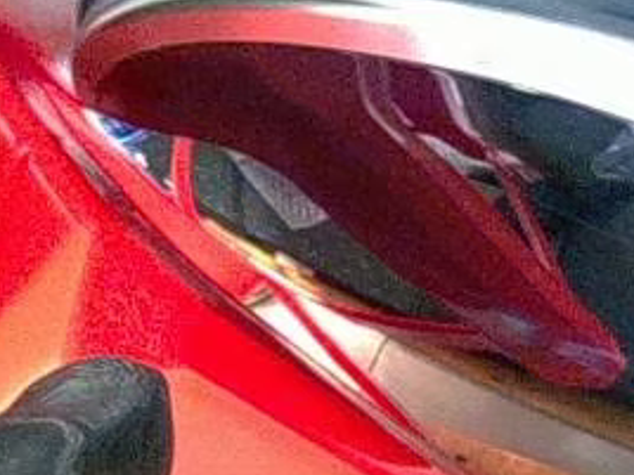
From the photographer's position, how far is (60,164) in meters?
0.353

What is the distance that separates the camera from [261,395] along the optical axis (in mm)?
390

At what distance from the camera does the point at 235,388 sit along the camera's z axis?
376 millimetres

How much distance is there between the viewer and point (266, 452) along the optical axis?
0.402 metres

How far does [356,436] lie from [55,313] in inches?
7.57

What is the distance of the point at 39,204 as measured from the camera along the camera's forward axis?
339 mm

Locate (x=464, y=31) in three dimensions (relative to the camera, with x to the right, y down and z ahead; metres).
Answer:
(0.027, -0.037, 0.179)

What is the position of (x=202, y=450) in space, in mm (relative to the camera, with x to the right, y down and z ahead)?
(-46, 86, 377)

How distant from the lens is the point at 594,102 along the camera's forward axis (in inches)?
6.75

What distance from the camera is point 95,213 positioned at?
0.338m

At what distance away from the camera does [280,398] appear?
401mm

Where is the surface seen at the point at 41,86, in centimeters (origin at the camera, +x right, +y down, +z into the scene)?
(-10.9, -5.9, 38.8)

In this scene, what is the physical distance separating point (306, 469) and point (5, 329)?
0.551ft

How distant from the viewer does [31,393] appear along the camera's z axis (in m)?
0.090
